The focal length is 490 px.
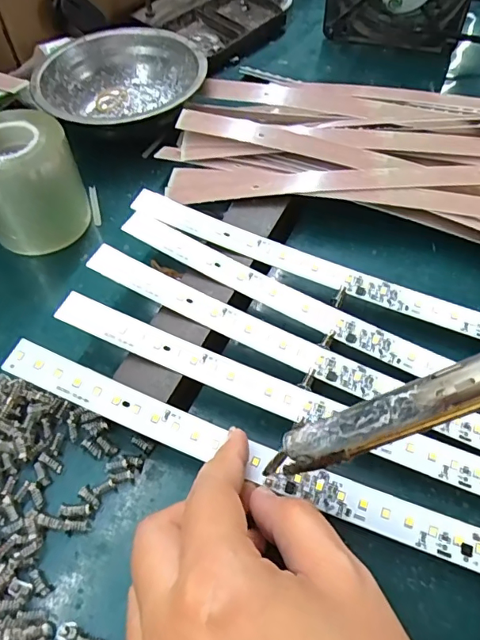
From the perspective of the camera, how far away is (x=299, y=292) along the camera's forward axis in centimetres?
27.0

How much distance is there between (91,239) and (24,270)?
0.046m

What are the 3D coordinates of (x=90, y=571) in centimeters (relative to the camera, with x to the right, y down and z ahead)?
(-6.4, 10.7, 20.8)

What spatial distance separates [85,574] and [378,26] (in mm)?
485

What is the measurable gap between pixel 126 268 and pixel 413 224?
0.177 metres

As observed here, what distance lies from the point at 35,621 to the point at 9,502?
5.1 centimetres

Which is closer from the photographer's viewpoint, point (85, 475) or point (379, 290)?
point (85, 475)

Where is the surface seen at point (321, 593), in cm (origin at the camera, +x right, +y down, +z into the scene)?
(2.4, 8.1, 14.4)

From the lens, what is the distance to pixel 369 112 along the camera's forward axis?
355 millimetres

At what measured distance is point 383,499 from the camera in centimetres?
21.3

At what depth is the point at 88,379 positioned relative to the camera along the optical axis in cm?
22.9

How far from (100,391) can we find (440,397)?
0.482 ft

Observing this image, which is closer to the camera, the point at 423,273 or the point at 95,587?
the point at 95,587

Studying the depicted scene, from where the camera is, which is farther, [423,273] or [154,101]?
[154,101]

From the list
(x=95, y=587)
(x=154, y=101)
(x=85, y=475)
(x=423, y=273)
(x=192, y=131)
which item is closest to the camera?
(x=95, y=587)

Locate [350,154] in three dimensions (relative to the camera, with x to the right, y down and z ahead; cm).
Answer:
(7.3, -11.0, 32.3)

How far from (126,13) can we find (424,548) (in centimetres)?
49.0

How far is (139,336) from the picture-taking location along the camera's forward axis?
0.246 m

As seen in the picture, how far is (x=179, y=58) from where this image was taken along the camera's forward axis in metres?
0.396

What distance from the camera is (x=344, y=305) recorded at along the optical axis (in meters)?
0.269

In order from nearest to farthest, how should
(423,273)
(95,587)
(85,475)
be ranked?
(95,587), (85,475), (423,273)

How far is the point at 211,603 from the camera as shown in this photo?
0.430 feet

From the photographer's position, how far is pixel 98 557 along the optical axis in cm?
21.1
